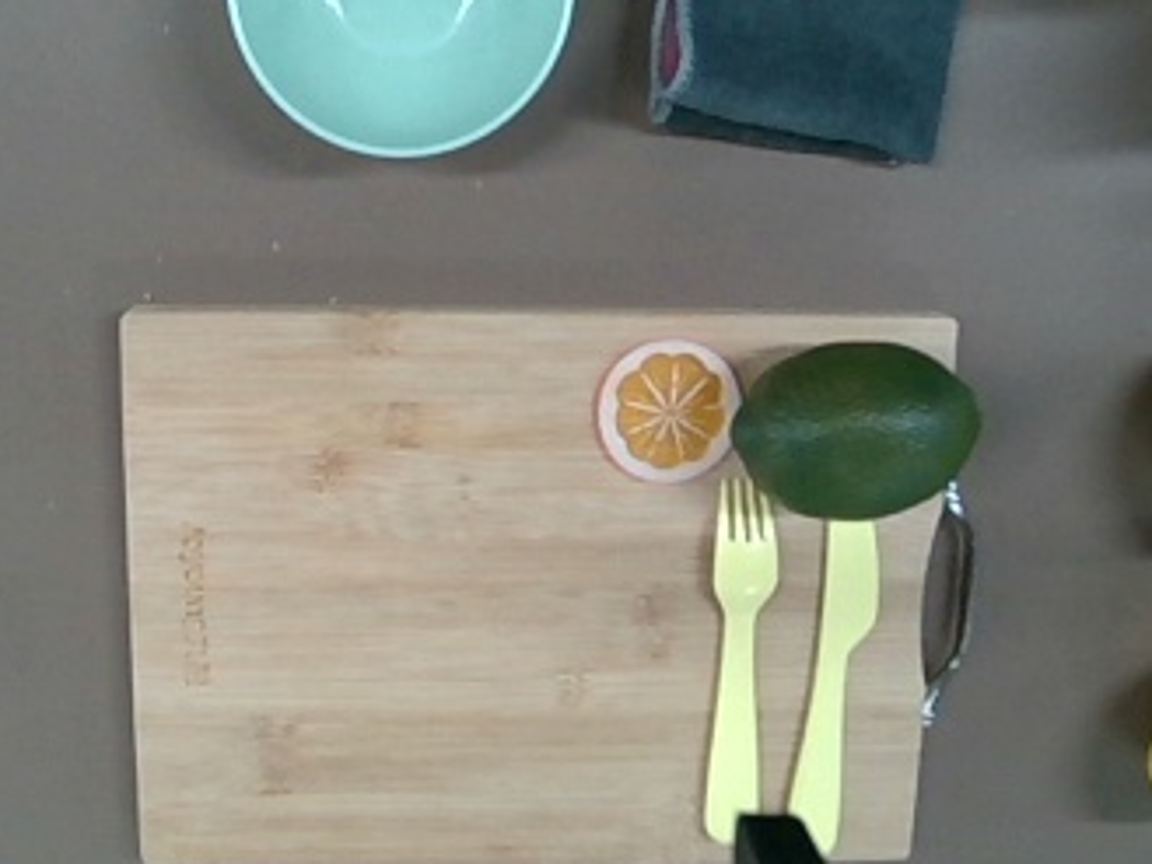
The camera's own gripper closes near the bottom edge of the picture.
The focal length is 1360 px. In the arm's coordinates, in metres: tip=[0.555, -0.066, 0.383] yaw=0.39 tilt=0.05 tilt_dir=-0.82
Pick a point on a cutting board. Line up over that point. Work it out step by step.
Cutting board: pixel (421, 627)
Where the gripper would land: (381, 348)
Gap right in the image ≈ 0.014 m
Gap up in the image ≈ -0.116 m
Image right, in the arm's axes = (cos(yaw), sin(yaw)) = (cos(0.39), sin(0.39)) = (0.925, 0.380)
Image up, in the arm's axes = (-sin(yaw), cos(yaw)) = (-0.380, 0.925)
Move = gap right · image right + gap up · image up = 0.014 · (0.925, 0.380) + (-0.116) · (-0.380, 0.925) = (0.057, -0.102) m
Target = tip + move = (0.555, -0.066) + (0.057, -0.102) = (0.612, -0.168) m
Length of the move = √(0.057² + (-0.102)²) = 0.117 m
Lined up to begin with (within 0.02 m)? 0.117 ≥ 0.02, so no
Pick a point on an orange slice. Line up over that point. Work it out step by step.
Orange slice: pixel (663, 397)
Where the gripper would land: (381, 348)
Gap right in the image ≈ 0.110 m
Gap up in the image ≈ -0.021 m
Image right, in the arm's axes = (cos(yaw), sin(yaw)) = (cos(0.39), sin(0.39)) = (0.925, 0.380)
Image up, in the arm's axes = (-sin(yaw), cos(yaw)) = (-0.380, 0.925)
Move = gap right · image right + gap up · image up = 0.110 · (0.925, 0.380) + (-0.021) · (-0.380, 0.925) = (0.110, 0.022) m
Target = tip + move = (0.555, -0.066) + (0.110, 0.022) = (0.665, -0.044) m
Length of the move = √(0.110² + 0.022²) = 0.112 m
Lined up to begin with (within 0.02 m)? 0.112 ≥ 0.02, so no
